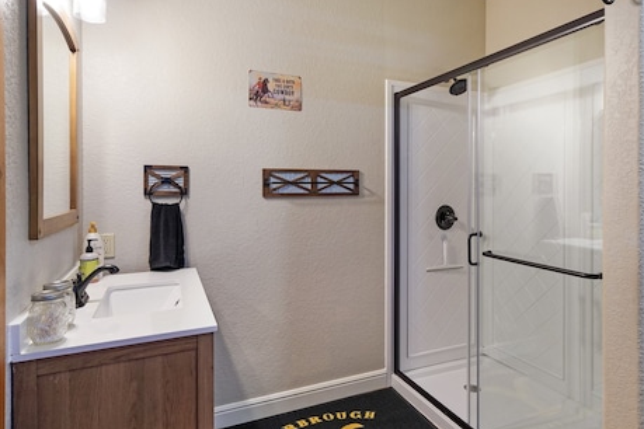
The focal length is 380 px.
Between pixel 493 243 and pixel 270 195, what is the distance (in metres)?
1.34

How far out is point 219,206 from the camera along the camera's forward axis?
2.14m

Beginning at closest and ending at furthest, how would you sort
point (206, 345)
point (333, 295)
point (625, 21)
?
point (625, 21) < point (206, 345) < point (333, 295)

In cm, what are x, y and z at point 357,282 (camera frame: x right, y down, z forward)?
(23, 42, 242)

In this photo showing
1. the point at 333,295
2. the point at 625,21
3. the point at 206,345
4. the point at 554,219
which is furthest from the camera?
the point at 333,295

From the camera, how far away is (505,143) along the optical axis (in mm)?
2135

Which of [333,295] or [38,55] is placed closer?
[38,55]

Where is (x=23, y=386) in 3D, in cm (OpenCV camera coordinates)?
(-79, 45, 113)

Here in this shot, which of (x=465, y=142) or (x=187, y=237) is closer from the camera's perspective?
(x=187, y=237)

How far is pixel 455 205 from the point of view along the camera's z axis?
2.59 m

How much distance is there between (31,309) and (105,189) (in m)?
0.92

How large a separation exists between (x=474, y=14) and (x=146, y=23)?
214 cm

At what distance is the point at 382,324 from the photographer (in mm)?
2506

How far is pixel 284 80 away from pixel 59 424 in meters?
1.77

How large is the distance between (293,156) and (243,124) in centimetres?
33

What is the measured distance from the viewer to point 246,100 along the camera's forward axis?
2.15 meters

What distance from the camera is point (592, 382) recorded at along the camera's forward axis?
1.89 m

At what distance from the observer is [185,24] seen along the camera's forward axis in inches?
80.0

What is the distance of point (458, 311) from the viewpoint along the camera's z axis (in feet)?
8.79

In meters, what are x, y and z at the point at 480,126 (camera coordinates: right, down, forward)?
(0.95, -0.52, 2.18)

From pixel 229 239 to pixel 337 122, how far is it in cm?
93

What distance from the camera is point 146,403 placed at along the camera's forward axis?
121 cm

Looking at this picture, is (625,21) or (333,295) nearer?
(625,21)
